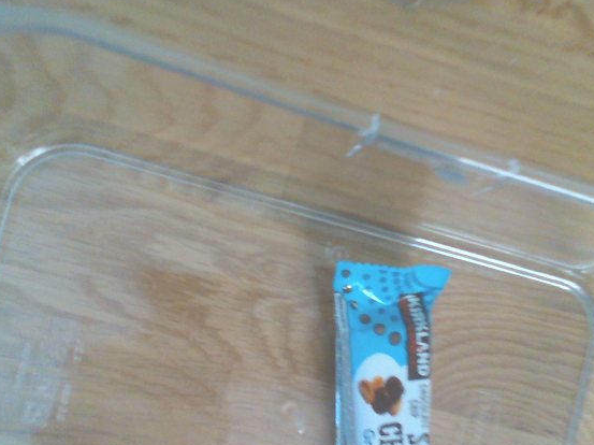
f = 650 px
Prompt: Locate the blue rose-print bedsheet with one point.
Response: Not visible.

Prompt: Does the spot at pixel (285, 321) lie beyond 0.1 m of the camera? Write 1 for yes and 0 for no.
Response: 1

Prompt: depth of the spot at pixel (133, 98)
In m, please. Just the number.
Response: 0.219

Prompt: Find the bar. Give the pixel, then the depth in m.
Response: (384, 389), 0.207 m

